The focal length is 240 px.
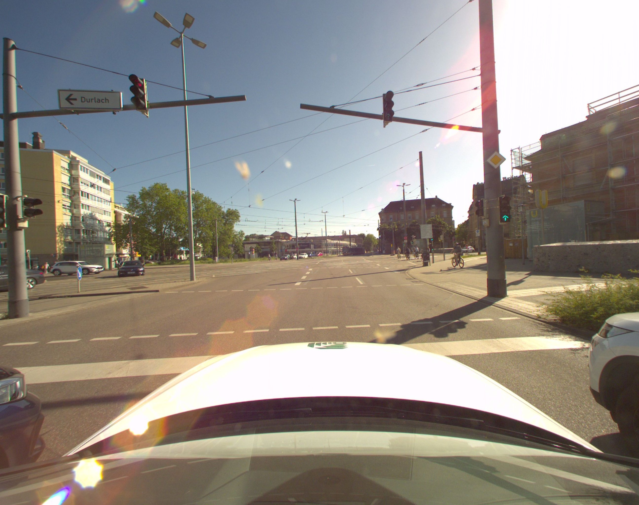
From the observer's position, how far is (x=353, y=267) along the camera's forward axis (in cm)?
2259

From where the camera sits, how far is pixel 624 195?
20771 millimetres

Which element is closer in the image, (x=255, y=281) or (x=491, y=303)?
(x=491, y=303)

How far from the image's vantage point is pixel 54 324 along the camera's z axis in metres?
5.57

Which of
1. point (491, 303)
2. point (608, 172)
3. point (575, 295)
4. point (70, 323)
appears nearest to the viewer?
point (575, 295)

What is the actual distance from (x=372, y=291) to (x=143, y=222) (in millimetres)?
63308

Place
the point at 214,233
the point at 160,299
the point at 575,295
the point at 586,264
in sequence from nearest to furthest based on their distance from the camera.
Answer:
the point at 575,295 → the point at 160,299 → the point at 586,264 → the point at 214,233

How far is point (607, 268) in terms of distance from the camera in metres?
10.4

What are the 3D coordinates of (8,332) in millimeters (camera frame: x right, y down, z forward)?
(-6729, 1704, 5095)

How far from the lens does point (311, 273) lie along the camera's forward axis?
1820 centimetres

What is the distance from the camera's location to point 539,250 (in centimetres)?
1269

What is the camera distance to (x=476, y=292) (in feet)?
28.0

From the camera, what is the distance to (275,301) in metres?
7.79

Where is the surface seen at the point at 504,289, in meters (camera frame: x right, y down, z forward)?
(6.52, 1.36, 8.66)

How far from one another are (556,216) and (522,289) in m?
14.9

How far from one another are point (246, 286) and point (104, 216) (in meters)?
69.7

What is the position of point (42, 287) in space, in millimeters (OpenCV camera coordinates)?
(-17258, 2196, 14640)

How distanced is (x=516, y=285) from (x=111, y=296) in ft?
52.2

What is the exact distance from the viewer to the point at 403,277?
570 inches

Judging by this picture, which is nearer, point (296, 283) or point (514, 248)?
point (296, 283)

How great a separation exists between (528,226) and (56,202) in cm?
7361

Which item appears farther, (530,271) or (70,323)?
(530,271)

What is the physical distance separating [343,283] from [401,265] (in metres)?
13.9
